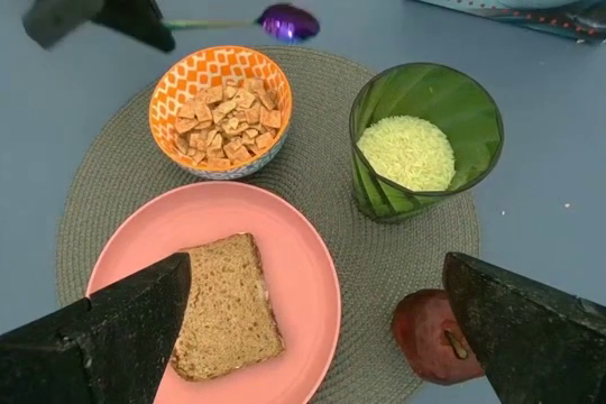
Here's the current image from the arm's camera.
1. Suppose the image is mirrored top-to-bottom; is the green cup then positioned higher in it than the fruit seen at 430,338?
No
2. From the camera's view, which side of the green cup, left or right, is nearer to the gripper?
Left
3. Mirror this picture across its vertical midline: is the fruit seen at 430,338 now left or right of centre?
Left
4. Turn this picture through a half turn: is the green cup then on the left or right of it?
Left
